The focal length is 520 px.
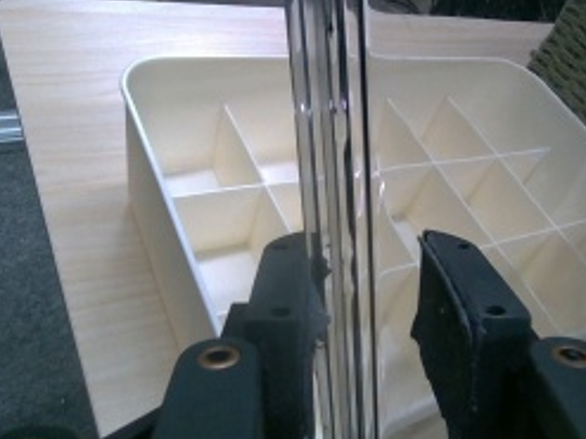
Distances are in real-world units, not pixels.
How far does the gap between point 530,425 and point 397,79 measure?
0.298 m

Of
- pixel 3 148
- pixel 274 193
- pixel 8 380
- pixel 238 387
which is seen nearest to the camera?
pixel 238 387

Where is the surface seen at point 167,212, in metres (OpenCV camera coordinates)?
(-0.048, -0.003, 0.201)

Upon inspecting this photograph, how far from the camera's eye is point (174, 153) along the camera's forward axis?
30.1 cm

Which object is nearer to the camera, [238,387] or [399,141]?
[238,387]

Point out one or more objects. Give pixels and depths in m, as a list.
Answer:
- tray (207, 157): 0.313 m

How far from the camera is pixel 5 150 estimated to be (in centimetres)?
108.4

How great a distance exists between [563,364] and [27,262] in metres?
1.018

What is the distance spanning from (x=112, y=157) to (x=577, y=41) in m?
0.384

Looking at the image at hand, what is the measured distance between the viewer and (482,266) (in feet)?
0.289

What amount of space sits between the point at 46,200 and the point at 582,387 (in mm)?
274

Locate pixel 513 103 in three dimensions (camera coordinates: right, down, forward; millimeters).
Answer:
(163, -86, 373)

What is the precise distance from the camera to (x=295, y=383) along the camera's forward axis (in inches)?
2.98

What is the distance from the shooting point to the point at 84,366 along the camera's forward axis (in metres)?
0.227

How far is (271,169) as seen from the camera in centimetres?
32.8

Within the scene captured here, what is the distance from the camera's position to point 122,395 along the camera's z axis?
0.731 feet

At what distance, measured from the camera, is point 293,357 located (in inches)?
2.96

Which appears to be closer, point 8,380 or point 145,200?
point 145,200
